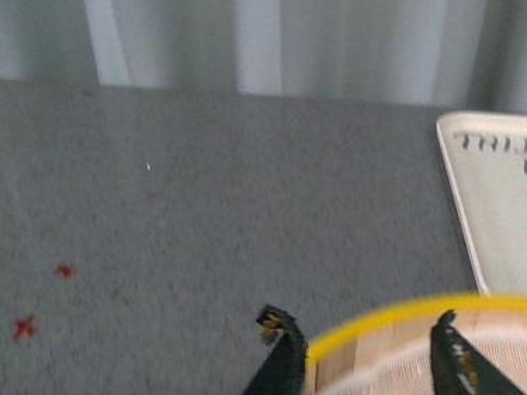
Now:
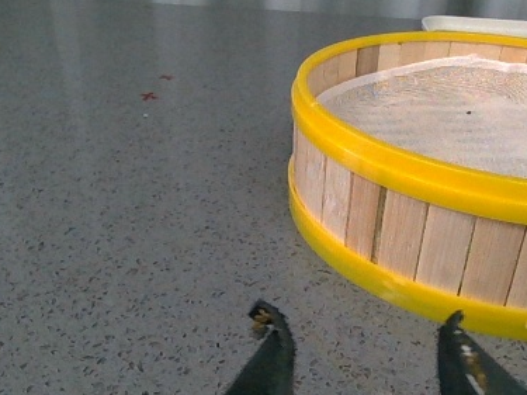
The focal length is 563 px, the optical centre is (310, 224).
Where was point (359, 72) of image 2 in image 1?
hidden
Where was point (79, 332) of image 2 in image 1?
out of view
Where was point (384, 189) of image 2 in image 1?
out of view
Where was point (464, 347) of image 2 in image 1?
on the gripper
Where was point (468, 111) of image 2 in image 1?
out of view
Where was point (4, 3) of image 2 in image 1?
out of view
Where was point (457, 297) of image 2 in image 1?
out of view
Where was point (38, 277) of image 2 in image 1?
out of view
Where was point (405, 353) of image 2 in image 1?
out of view
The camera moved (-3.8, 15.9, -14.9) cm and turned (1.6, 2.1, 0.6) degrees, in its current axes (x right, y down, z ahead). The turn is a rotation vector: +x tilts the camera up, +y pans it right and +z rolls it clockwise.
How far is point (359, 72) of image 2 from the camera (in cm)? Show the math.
Same point in image 1: hidden, so can't triangulate
Depth ≈ 34.6 cm
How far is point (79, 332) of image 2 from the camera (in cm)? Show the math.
Same point in image 1: out of view, so can't triangulate
Depth ≈ 20.9 cm
